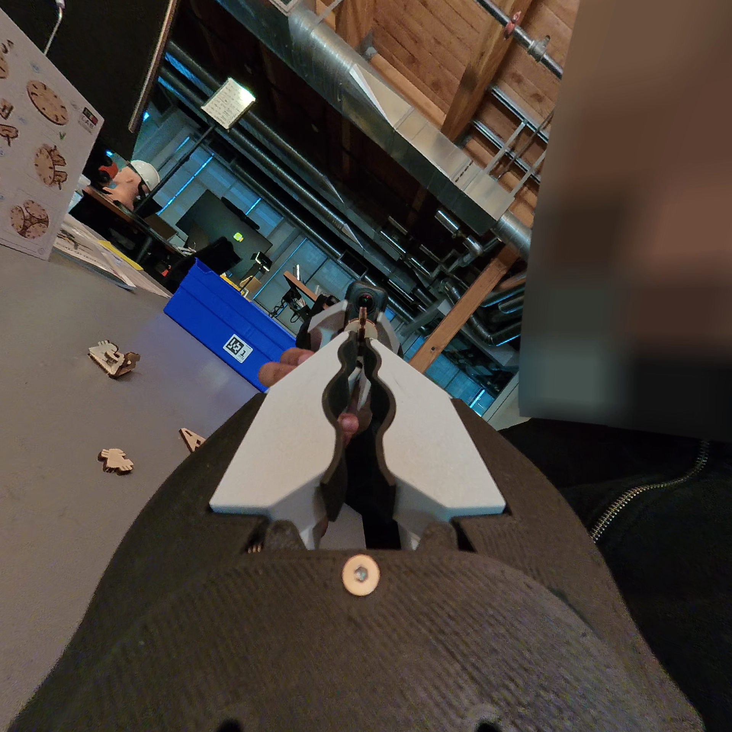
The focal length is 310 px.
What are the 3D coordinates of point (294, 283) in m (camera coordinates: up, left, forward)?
(0.483, 0.422, 1.804)

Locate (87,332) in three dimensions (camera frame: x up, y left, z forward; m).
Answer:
(0.028, 0.235, 0.260)

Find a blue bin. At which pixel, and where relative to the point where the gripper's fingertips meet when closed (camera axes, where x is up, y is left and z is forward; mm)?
[225,317], offset (65, 228, 347)

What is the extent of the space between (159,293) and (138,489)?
55.9 centimetres

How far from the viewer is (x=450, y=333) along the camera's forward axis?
3085 mm

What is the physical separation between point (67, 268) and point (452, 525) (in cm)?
49.1

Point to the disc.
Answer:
(370, 328)

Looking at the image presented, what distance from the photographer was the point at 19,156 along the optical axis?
278 mm

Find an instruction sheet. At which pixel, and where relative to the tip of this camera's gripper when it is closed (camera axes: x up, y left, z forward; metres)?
(36, 150), offset (0.188, 0.310, 0.136)

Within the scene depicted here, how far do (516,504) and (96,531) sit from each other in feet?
0.515

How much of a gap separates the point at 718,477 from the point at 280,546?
10.19 inches

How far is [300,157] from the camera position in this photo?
4645 mm

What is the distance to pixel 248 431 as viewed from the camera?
82 mm

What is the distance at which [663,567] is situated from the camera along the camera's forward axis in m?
0.163

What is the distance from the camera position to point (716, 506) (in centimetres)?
16.8

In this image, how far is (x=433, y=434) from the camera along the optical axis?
0.082 meters

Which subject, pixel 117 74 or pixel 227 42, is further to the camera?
pixel 227 42

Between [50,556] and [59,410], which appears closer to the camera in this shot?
[50,556]

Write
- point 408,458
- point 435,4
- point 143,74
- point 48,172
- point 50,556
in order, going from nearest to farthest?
1. point 408,458
2. point 50,556
3. point 48,172
4. point 143,74
5. point 435,4

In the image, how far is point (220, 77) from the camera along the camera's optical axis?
4.582m
